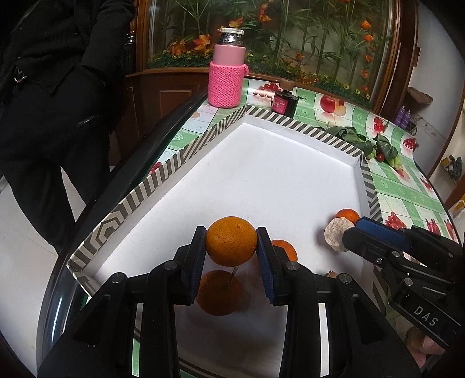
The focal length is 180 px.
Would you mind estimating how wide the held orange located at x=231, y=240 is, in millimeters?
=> About 32 millimeters across.
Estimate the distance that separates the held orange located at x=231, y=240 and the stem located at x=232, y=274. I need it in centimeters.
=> I'd say 3 centimeters.
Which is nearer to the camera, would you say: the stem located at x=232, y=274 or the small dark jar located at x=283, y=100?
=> That would be the stem.
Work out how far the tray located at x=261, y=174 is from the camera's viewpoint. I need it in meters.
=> I'd estimate 0.22 meters.
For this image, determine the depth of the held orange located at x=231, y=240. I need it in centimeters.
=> The camera is 10 centimeters from the held orange located at x=231, y=240.
